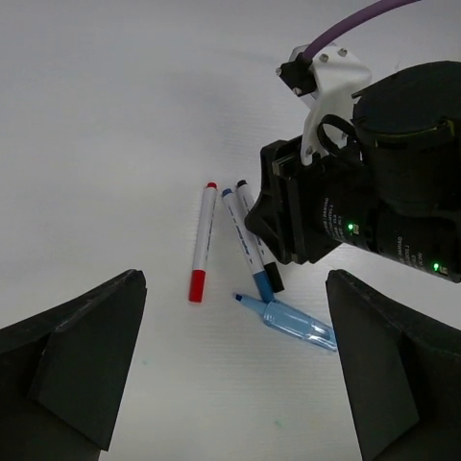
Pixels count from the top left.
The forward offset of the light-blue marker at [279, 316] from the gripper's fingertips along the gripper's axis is 8.8 centimetres.
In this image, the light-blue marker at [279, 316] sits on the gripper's right.
